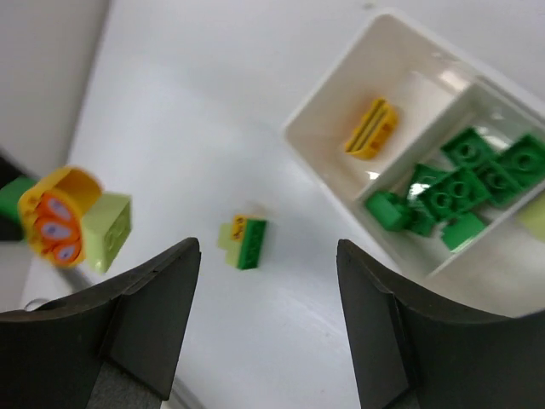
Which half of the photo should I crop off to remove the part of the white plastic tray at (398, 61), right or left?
Right.
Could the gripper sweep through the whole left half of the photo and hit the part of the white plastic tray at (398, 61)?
No.
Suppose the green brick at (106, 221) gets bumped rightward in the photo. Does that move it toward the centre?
Yes.
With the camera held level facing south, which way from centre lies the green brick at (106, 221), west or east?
East.
